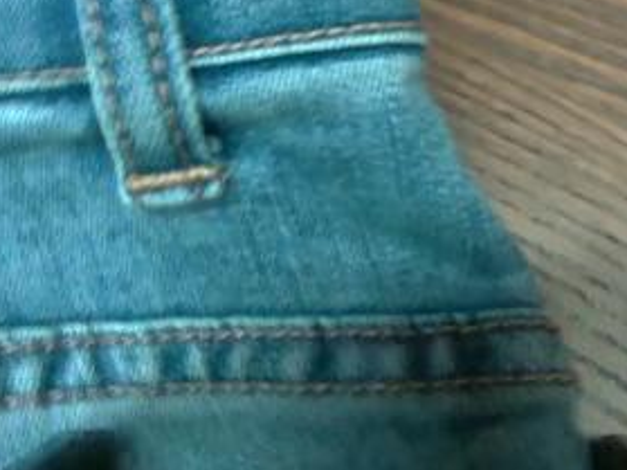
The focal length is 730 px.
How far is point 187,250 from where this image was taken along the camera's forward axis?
93mm

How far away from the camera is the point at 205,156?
0.303 feet

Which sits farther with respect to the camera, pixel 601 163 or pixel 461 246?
pixel 601 163

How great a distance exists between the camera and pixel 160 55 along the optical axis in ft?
0.301

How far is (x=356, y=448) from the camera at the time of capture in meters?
0.089

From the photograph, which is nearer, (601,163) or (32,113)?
(32,113)

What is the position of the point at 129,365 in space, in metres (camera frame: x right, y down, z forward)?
(-0.022, 0.016, 0.090)

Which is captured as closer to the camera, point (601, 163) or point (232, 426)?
point (232, 426)

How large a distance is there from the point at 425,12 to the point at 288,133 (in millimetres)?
58

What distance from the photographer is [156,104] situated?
3.61 inches

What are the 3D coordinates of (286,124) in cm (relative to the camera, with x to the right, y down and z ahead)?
(-0.3, -1.4, 9.3)

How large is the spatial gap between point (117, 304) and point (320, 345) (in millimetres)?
26

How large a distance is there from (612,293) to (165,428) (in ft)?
0.244

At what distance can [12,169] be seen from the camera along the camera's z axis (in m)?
0.094

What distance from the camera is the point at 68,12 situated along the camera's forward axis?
94 millimetres

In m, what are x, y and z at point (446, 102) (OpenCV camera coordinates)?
(0.024, -0.024, 0.131)

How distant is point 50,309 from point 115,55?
0.033m

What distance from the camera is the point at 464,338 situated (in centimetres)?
9.5

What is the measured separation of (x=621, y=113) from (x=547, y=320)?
4.3 cm

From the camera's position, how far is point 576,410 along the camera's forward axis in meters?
0.114
